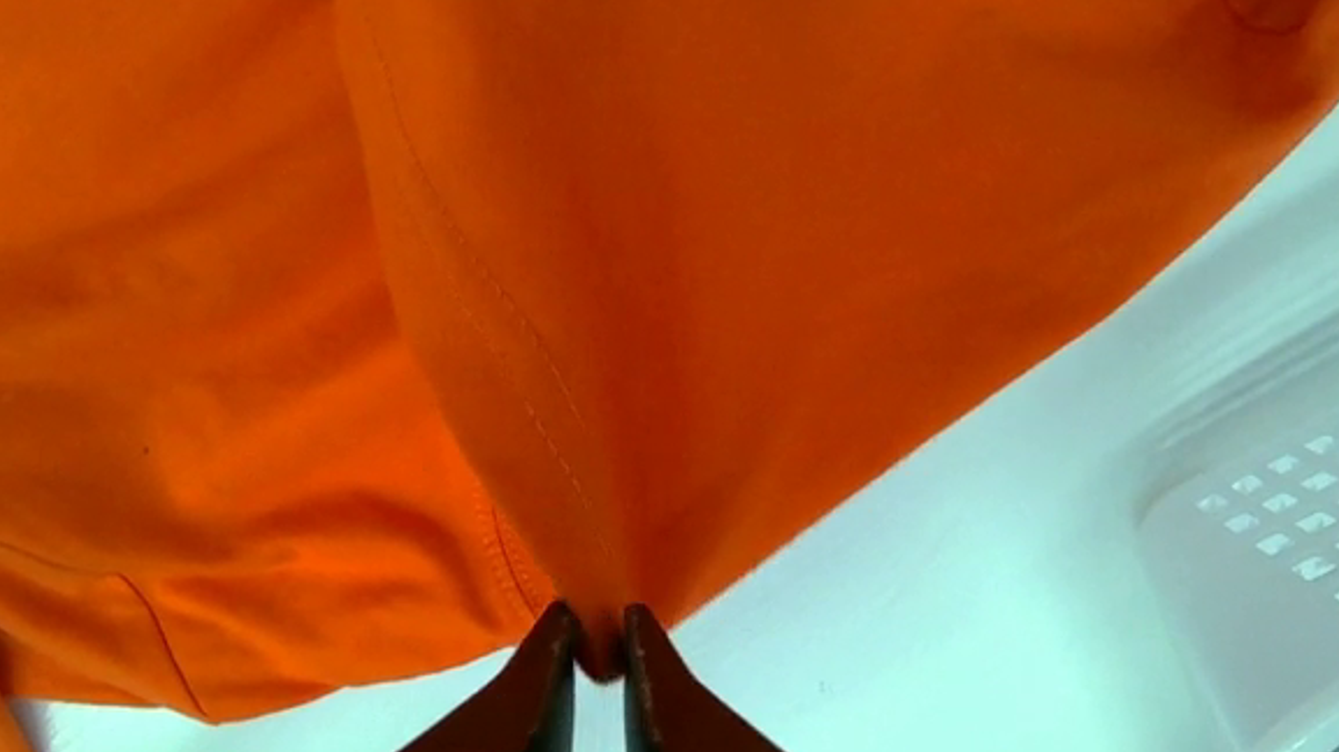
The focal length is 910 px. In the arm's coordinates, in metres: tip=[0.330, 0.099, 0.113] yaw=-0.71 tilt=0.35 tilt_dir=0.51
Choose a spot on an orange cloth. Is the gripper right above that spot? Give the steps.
Orange cloth: pixel (261, 247)
Where the gripper would land: (568, 462)
Error right in the picture ≈ -0.065 m
Error up in the picture ≈ 0.038 m
Picture right, in the arm's axes = (cos(yaw), sin(yaw)) = (cos(-0.71), sin(-0.71)) = (0.758, -0.652)
Picture up, in the arm's axes = (-sin(yaw), cos(yaw)) = (0.652, 0.758)
Move = error right · picture right + error up · picture up = -0.065 · (0.758, -0.652) + 0.038 · (0.652, 0.758) = (-0.024, 0.071) m
Target = tip + move = (0.330, 0.099) + (-0.024, 0.071) = (0.306, 0.170) m
Length of the move = √((-0.024)² + 0.071²) = 0.075 m
Lined up (within 0.02 m)? 0.075 ≥ 0.02, so no
